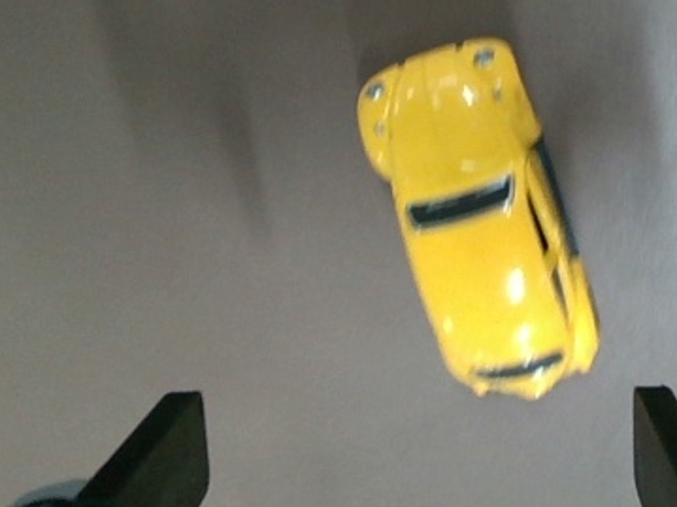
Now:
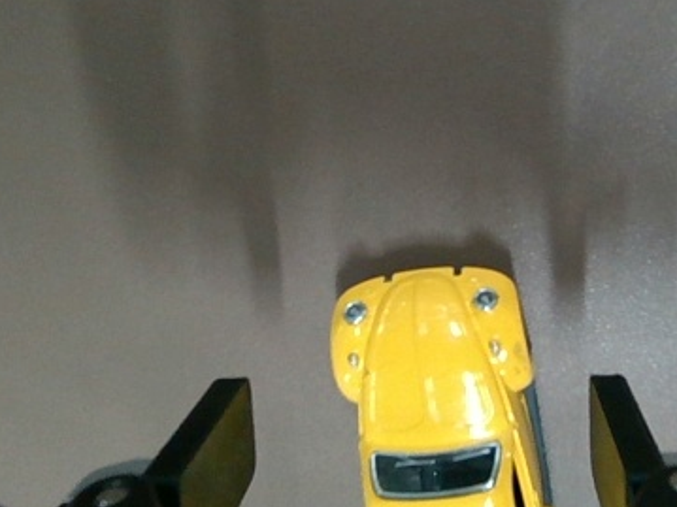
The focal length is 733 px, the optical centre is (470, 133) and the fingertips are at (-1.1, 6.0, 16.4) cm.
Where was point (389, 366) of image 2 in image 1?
[409, 129]
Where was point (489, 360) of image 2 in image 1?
[494, 108]
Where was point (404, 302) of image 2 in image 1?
[415, 76]
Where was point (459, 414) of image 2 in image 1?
[475, 156]
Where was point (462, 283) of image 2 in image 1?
[464, 52]
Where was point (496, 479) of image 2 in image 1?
[513, 203]
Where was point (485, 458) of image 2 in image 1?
[502, 189]
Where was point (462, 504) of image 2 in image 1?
[488, 229]
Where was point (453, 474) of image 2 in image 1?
[476, 205]
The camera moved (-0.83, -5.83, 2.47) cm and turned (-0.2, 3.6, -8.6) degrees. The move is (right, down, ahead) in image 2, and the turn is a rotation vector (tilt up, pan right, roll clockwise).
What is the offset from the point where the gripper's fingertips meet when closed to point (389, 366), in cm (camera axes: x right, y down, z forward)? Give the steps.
Match in image 1: (409, 129)
Lens distortion: small
Without the rotation = (409, 129) rotated by (0.2, -3.6, 8.6) degrees = (364, 114)
Parallax in y = 114 - 366 = -252 px
Pixels from centre = 114 - 133 = -19 px
Depth = (focal length * move down - pixels from centre * move ahead) / parallax = (733 * (-5.83) - (-19) * 2.47) / (-252) = (-4273.39 - (-46.93)) / (-252) = -4226.46 / (-252) = 16.8 cm
Right of the camera = (x - centre x) * depth / focal length = (389 - 470) * 16.8 / 733 = -1.9 cm
Down from the camera = (y - centre y) * depth / focal length = (366 - 133) * 16.8 / 733 = 5.3 cm
From the fingertips = (right, down, depth) - fingertips = (-1.9, 5.3, 16.8) - (-1.1, 6.0, 16.4) = (-0.8, -0.7, 0.4) cm
Between the fingers? yes
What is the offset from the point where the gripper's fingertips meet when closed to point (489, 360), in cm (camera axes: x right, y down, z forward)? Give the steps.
Match in image 1: (494, 108)
Lens distortion: small
Without the rotation = (494, 108) rotated by (0.2, -3.6, 8.6) degrees = (452, 106)
Parallax in y = 106 - 360 = -254 px
Pixels from centre = 106 - 133 = -27 px
Depth = (focal length * move down - pixels from centre * move ahead) / parallax = (733 * (-5.83) - (-27) * 2.47) / (-254) = (-4273.39 - (-66.69)) / (-254) = -4206.7 / (-254) = 16.6 cm
Right of the camera = (x - centre x) * depth / focal length = (489 - 470) * 16.6 / 733 = 0.4 cm
Down from the camera = (y - centre y) * depth / focal length = (360 - 133) * 16.6 / 733 = 5.1 cm
From the fingertips = (right, down, depth) - fingertips = (0.4, 5.1, 16.6) - (-1.1, 6.0, 16.4) = (1.5, -0.9, 0.2) cm
Between the fingers? yes
